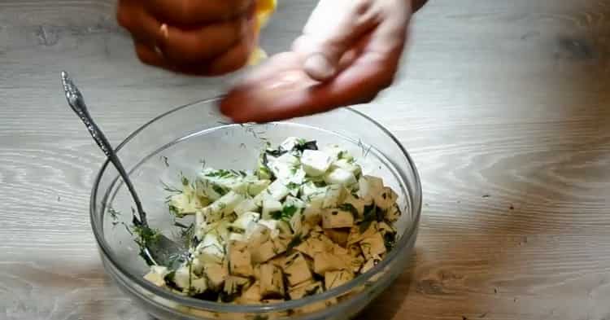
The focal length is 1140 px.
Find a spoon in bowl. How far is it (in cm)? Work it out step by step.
Pixel: (152, 238)
Endpoints: (63, 72), (172, 268)
Span in pixels = sqrt((172 - 63)**2 + (268 - 72)**2) = 224 px
Physical span ~ 15.7 cm
Depth = focal length * physical span / span in pixels = 1140 * 15.7 / 224 = 79.9 cm
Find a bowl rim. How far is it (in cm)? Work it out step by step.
Pixel: (258, 308)
Endpoints: (97, 242), (416, 230)
Span in pixels = sqrt((416 - 97)**2 + (242 - 230)**2) = 319 px
Physical span ~ 19.9 cm
Depth = focal length * physical span / span in pixels = 1140 * 19.9 / 319 = 71.1 cm
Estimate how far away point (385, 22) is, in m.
0.76
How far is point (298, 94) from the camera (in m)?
0.75
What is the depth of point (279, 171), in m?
0.83
